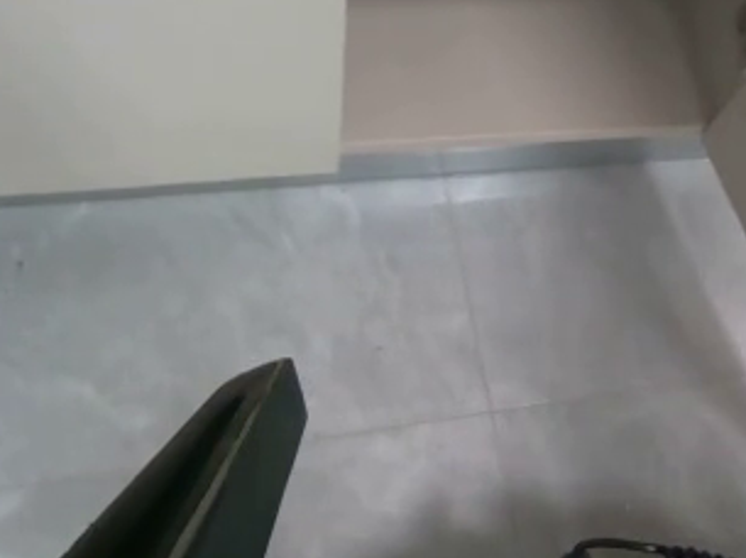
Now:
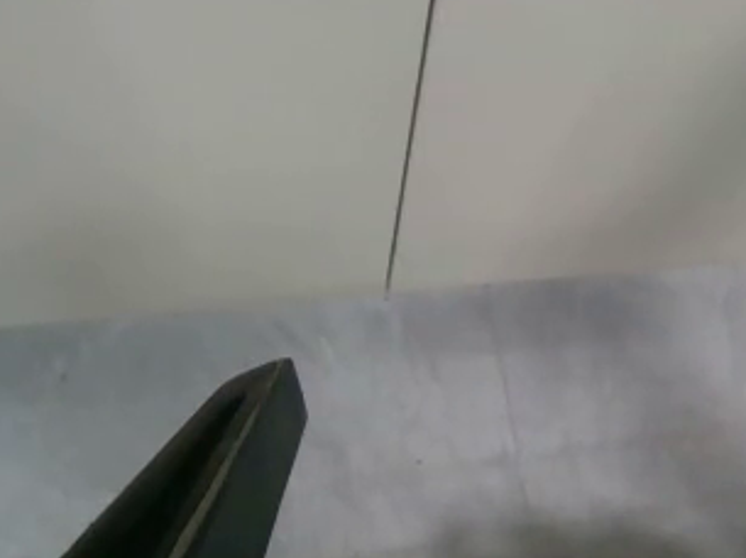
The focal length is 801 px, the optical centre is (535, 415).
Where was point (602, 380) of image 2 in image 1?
[561, 272]
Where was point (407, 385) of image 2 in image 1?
[366, 275]
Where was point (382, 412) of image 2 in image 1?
[342, 300]
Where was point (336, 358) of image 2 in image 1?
[294, 248]
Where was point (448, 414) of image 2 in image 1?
[408, 303]
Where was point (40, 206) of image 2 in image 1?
out of view
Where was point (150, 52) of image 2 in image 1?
out of view
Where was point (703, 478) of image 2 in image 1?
[661, 366]
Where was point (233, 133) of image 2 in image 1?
out of view
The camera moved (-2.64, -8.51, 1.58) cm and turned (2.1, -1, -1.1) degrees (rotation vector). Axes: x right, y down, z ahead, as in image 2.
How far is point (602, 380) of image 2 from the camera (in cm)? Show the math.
In image 1: (561, 272)
Lens distortion: small
Corrected for the turn = (561, 272) rotated by (-2.1, 1, 1.1) degrees = (577, 303)
Disparity in y = 303 - 380 = -77 px
Pixels from centre = 303 - 415 = -112 px
Depth = (focal length · move down - pixels from centre · move ahead) / disparity = (801 · (-8.51) - (-112) · 1.58) / (-77) = (-6816.51 - (-176.96)) / (-77) = -6639.55 / (-77) = 86.2 cm
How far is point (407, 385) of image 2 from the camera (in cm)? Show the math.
In image 1: (366, 275)
Lens distortion: small
Corrected for the turn = (366, 275) rotated by (-2.1, 1, 1.1) degrees = (384, 302)
Disparity in y = 302 - 385 = -83 px
Pixels from centre = 302 - 415 = -113 px
Depth = (focal length · move down - pixels from centre · move ahead) / disparity = (801 · (-8.51) - (-113) · 1.58) / (-83) = (-6816.51 - (-178.54)) / (-83) = -6637.97 / (-83) = 80.0 cm
